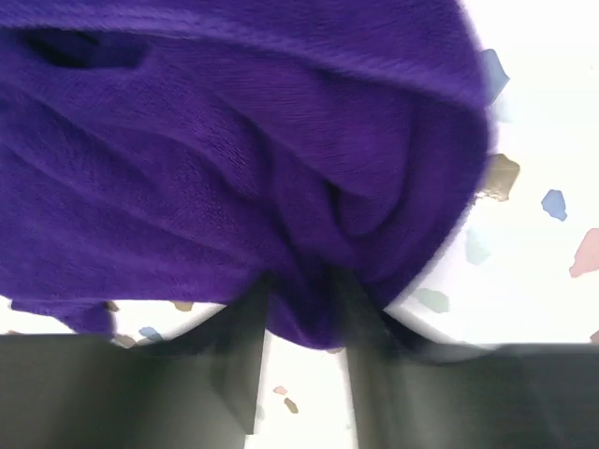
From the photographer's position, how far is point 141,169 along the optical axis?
0.12 meters

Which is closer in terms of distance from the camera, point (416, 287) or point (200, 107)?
point (200, 107)

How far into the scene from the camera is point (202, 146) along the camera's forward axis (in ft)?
0.35

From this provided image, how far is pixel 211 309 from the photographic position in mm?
190

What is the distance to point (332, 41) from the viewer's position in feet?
0.29

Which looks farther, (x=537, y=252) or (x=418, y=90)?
(x=537, y=252)

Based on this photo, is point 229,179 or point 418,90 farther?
point 229,179

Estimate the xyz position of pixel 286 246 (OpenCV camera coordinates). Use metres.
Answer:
(-0.007, 0.006, 0.130)

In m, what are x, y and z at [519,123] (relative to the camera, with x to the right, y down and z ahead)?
(0.064, -0.032, 0.109)

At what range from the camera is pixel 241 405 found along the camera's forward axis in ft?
0.23

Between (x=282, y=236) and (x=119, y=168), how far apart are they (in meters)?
0.06

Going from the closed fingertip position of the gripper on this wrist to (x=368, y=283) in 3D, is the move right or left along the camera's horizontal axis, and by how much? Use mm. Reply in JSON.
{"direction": "right", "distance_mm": 24}

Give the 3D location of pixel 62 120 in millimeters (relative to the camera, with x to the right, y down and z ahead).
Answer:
(-73, -33, 108)

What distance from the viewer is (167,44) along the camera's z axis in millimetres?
90

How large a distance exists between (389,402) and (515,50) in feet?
0.33

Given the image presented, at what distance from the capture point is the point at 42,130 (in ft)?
0.36

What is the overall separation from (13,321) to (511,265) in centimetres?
31.7

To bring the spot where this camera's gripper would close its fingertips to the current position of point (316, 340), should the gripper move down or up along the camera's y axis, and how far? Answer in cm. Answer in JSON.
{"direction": "down", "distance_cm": 2.5}

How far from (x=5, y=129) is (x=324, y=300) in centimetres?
11.9

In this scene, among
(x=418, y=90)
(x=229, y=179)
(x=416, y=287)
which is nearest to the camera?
(x=418, y=90)

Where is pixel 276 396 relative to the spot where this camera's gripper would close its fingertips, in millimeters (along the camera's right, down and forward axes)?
(-16, 77, 59)

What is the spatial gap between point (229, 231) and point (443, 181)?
0.07 metres

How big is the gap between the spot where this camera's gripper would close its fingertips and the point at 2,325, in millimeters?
260

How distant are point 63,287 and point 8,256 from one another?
0.02 meters

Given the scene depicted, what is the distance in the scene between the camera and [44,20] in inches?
3.41

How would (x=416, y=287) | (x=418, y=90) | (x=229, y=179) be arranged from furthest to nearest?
1. (x=416, y=287)
2. (x=229, y=179)
3. (x=418, y=90)

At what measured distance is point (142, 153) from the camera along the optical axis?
0.368 feet
